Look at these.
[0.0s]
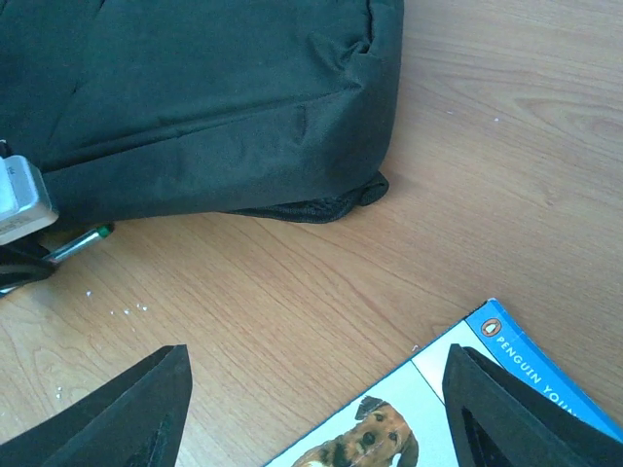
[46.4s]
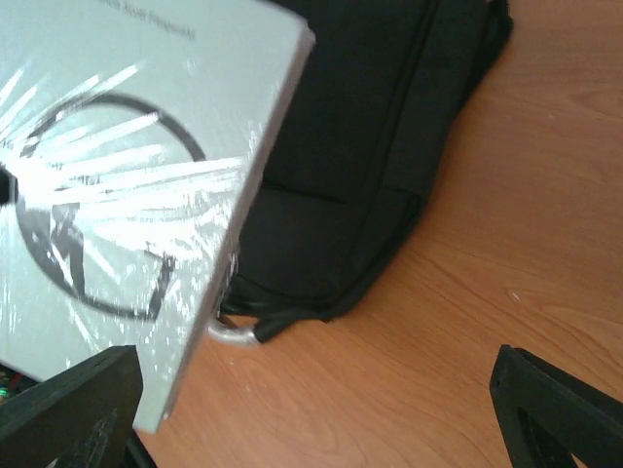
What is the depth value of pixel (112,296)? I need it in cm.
~18.2 cm

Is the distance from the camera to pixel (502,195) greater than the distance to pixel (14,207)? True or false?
True

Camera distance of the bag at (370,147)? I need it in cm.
~36.2 cm

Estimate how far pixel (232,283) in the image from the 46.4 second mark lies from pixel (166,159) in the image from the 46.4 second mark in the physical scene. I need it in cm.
~22.2 cm

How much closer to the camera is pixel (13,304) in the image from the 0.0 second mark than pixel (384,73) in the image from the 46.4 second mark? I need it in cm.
6.6 cm

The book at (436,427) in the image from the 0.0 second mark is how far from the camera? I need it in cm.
~21.3 cm

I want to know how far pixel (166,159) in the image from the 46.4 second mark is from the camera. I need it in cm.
~17.0 cm

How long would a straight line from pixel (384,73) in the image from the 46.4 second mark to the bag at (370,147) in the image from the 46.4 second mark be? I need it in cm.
~8.3 cm

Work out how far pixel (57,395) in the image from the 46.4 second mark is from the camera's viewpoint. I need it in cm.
~6.8 cm

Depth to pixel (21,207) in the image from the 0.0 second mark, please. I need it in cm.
~21.4 cm

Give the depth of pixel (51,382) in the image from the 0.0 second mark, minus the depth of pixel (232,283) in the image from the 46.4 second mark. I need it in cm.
-10.0 cm

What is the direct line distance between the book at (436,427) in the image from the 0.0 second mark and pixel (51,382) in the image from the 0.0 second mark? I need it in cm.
~26.9 cm

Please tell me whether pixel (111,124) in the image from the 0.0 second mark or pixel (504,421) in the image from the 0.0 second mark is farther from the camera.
Pixel (111,124) in the image from the 0.0 second mark

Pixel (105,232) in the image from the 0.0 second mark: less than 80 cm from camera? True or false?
True

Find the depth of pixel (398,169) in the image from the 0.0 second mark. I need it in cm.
~29.7 cm

